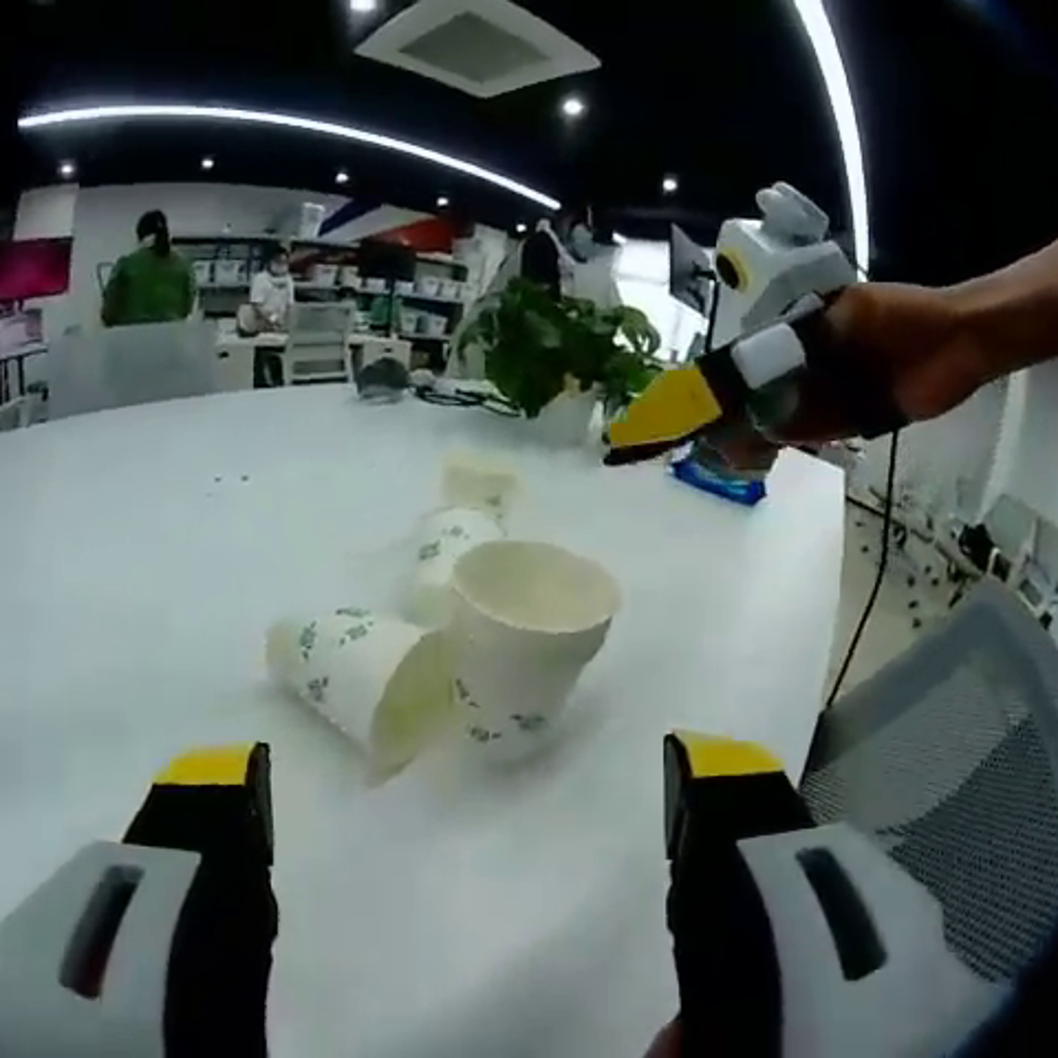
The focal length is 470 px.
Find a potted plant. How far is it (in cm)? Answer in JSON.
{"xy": [563, 353], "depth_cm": 74.3}
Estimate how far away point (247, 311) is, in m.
3.64
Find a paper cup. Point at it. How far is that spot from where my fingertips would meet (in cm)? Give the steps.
Where the fingertips would meet: pixel (453, 708), depth ≈ 12.4 cm
Paper cup: pixel (532, 605), depth ≈ 22.1 cm
Forward = object depth - fingertip depth = 22.1 - 12.4 = 9.7 cm
Right of the fingertips ≈ 3.6 cm
Down from the fingertips ≈ -1.4 cm
Distance = √(forward² + right² + down²) = √(9.7² + 3.6² + (-1.4)²) = 10.4 cm
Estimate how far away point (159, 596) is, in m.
0.30
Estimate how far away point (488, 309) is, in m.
0.81
